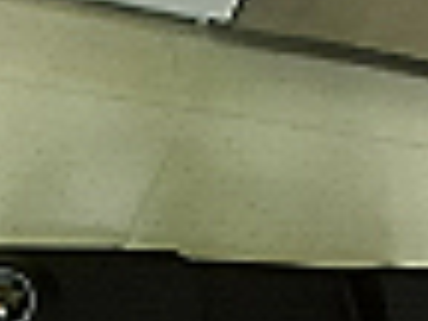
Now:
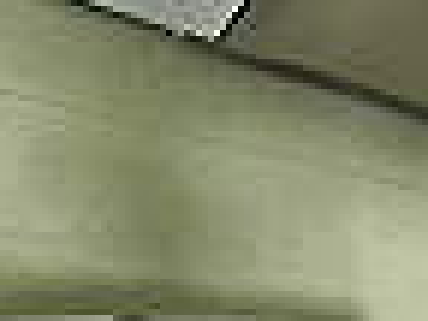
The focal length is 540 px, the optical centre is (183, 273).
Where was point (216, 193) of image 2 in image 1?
[241, 163]
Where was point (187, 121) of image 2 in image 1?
[211, 100]
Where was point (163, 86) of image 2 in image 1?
[187, 70]
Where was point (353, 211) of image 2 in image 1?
[383, 174]
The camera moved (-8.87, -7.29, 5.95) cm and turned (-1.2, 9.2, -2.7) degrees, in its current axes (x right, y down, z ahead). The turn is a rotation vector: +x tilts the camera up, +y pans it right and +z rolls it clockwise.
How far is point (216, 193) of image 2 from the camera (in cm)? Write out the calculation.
In image 1: (241, 163)
Lens distortion: small
Corrected for the turn = (241, 163) rotated by (1.2, -9.2, 2.7) degrees = (160, 153)
Shift in x = 160 − 216 = -56 px
Pixels from centre = 160 − 183 = -23 px
Depth = (focal length × move right − pixels from centre × move ahead) ÷ shift = (540 × (-8.87) − (-23) × 5.95) ÷ (-56) = (-4789.8 − (-136.85)) ÷ (-56) = -4652.95 ÷ (-56) = 83.1 cm
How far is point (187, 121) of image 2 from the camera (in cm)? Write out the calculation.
In image 1: (211, 100)
Lens distortion: small
Corrected for the turn = (211, 100) rotated by (1.2, -9.2, 2.7) degrees = (132, 86)
Shift in x = 132 − 187 = -55 px
Pixels from centre = 132 − 183 = -51 px
Depth = (focal length × move right − pixels from centre × move ahead) ÷ shift = (540 × (-8.87) − (-51) × 5.95) ÷ (-55) = (-4789.8 − (-303.45)) ÷ (-55) = -4486.35 ÷ (-55) = 81.6 cm
